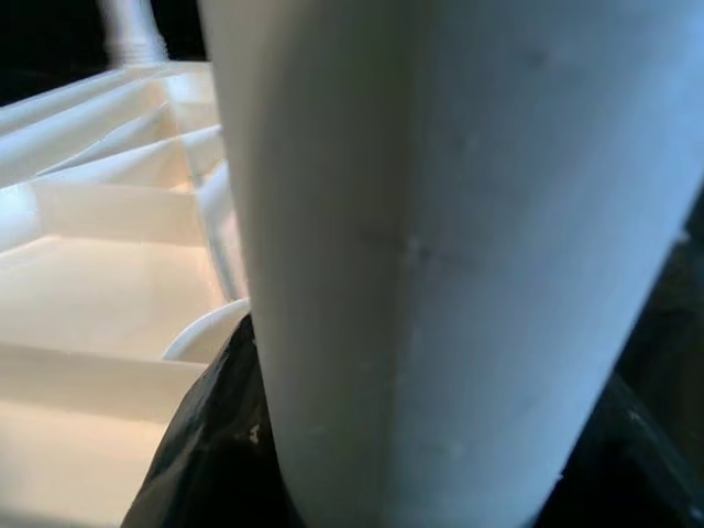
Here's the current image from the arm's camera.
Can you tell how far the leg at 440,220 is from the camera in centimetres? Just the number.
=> 4.4
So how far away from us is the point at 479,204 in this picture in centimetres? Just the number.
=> 4.4
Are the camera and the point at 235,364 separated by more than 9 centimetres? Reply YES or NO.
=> NO
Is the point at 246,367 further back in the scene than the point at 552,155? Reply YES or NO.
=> YES
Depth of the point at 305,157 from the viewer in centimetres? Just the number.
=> 4.5
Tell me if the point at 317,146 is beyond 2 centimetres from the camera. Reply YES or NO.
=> YES
